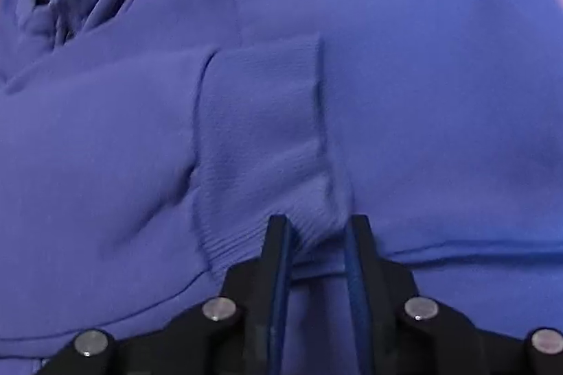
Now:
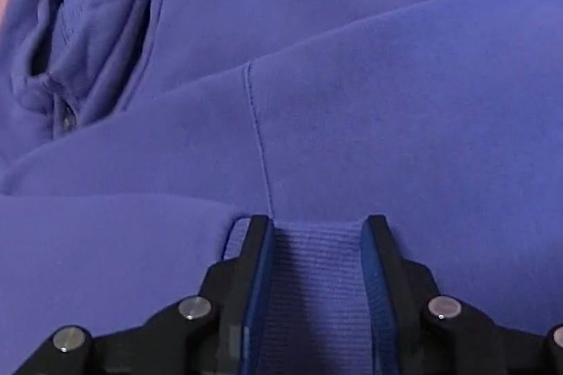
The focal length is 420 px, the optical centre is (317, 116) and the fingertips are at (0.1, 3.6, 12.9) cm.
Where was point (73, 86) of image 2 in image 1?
[78, 4]
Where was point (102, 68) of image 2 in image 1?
out of view
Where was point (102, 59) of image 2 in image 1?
out of view
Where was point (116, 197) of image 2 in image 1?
[116, 64]
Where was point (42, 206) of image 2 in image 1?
[48, 90]
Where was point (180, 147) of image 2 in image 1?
[171, 23]
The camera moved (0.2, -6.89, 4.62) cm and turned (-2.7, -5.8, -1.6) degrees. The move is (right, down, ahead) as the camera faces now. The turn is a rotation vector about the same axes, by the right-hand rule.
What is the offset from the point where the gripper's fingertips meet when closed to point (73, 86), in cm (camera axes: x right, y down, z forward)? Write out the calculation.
Match in image 1: (78, 4)
Lens distortion: too large to triangulate
Estimated depth ≈ 19.2 cm
Right of the camera ≈ -12.7 cm
Down from the camera ≈ -1.6 cm
From the fingertips = (right, down, depth) − fingertips = (-12.7, -1.6, 19.2) − (0.1, 3.6, 12.9) = (-12.8, -5.2, 6.3) cm
Would closing now pinch that exact spot? no
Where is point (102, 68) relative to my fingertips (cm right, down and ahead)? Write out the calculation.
Match in image 1: out of view, so can't triangulate
Estimated depth ≈ 18.8 cm
Right of the camera ≈ -10.6 cm
Down from the camera ≈ -2.4 cm
From the fingertips = (right, down, depth) − fingertips = (-10.6, -2.4, 18.8) − (0.1, 3.6, 12.9) = (-10.7, -6.0, 5.9) cm
Would closing now pinch that exact spot? no
